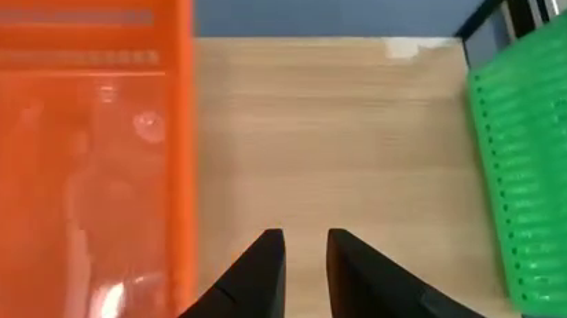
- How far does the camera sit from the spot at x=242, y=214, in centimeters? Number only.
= 22.6
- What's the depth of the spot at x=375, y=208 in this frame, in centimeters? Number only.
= 23.6
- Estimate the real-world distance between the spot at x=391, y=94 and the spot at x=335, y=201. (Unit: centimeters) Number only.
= 7.4
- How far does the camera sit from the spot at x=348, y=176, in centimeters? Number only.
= 24.0
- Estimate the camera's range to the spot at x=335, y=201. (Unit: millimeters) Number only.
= 234
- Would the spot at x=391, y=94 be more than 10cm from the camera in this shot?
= Yes.
